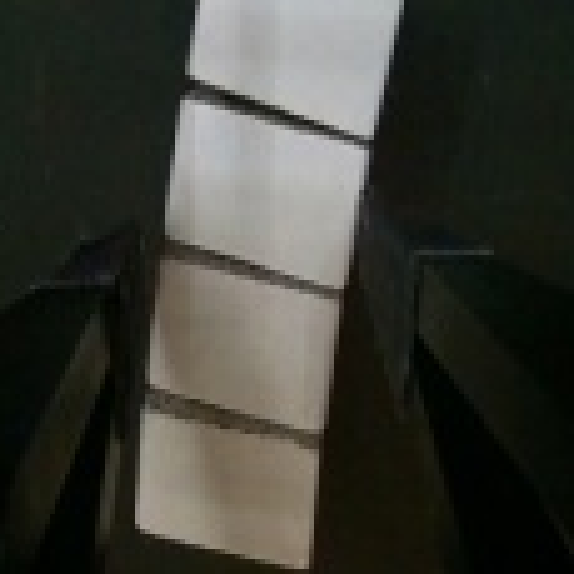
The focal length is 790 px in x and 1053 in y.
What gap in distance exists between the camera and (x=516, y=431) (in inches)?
3.74

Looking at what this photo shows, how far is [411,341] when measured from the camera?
0.422 feet

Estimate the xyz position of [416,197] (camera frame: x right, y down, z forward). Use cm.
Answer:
(2.9, -1.5, 17.8)

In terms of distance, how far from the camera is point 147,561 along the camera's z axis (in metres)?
0.204

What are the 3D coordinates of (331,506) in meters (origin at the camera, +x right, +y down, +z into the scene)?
(0.010, 0.039, 0.196)

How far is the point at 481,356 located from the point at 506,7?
8.6 cm

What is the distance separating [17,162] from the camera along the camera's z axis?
0.188 metres

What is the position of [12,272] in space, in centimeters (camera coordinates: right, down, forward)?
(-6.9, -0.3, 19.5)

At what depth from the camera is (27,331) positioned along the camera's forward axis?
3.92 inches

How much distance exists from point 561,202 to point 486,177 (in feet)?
0.053

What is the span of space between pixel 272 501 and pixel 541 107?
85mm

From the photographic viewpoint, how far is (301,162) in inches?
5.23

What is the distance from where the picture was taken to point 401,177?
17.7 cm

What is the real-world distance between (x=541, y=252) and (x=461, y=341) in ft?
0.253

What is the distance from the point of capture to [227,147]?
5.19 inches

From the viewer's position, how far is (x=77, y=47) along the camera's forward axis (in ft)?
0.593

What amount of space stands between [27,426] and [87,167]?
0.111 metres
